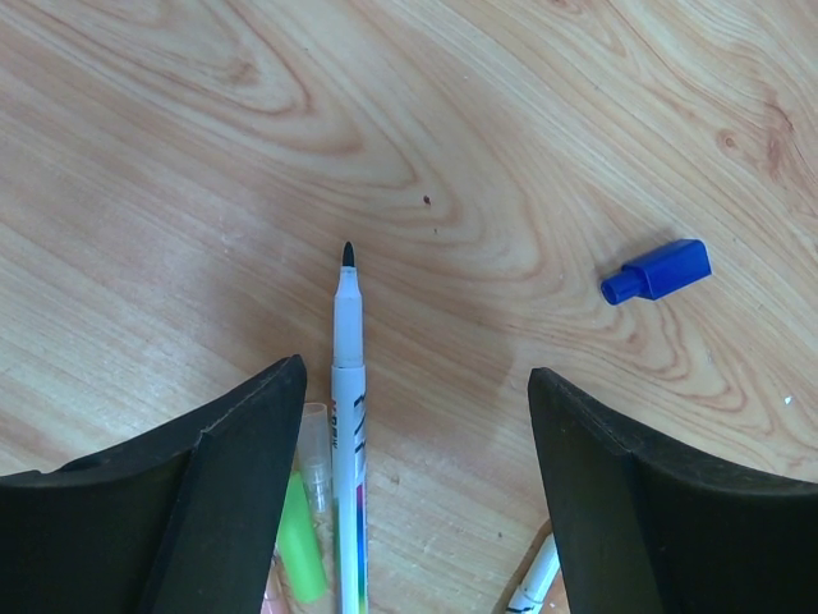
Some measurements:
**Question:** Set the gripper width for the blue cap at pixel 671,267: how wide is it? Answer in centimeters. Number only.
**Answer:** 1.4

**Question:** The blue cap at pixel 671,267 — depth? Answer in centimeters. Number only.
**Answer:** 15.7

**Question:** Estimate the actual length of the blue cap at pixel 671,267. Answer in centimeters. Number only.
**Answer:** 3.5

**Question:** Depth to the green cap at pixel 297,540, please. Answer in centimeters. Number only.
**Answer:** 14.9

